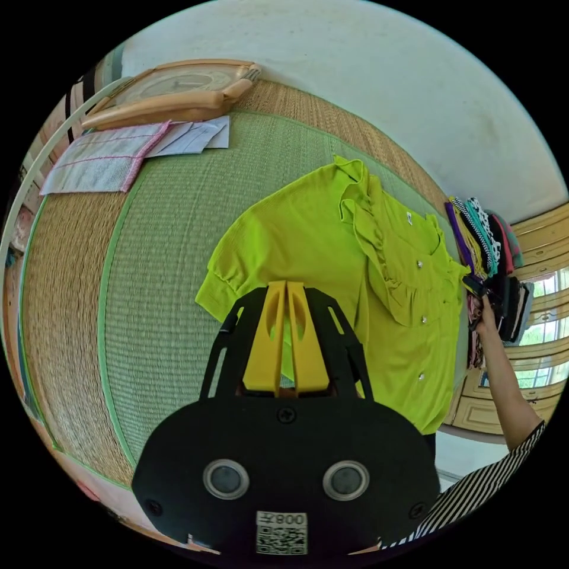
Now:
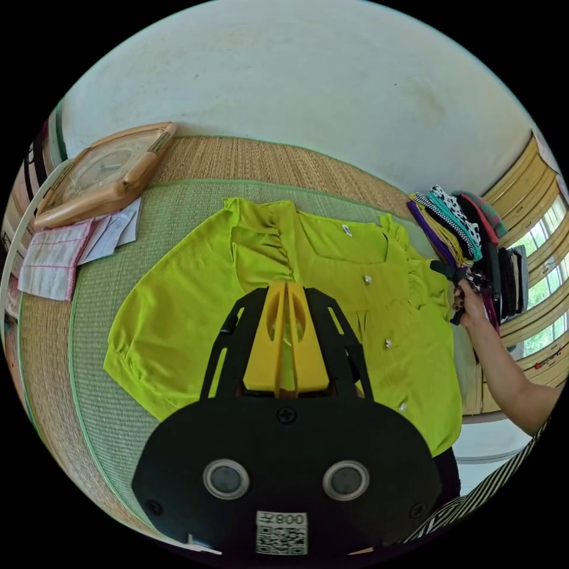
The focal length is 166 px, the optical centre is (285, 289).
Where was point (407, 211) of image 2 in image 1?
[443, 210]
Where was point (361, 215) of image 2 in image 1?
[412, 198]
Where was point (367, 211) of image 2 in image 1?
[416, 196]
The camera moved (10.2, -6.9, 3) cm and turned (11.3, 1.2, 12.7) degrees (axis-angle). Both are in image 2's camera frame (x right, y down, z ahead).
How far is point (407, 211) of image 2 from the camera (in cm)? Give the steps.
In image 1: (443, 210)
Lens distortion: too large to triangulate
Depth ≈ 55.7 cm
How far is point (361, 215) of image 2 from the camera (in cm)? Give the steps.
In image 1: (412, 198)
Lens distortion: too large to triangulate
Depth ≈ 38.9 cm
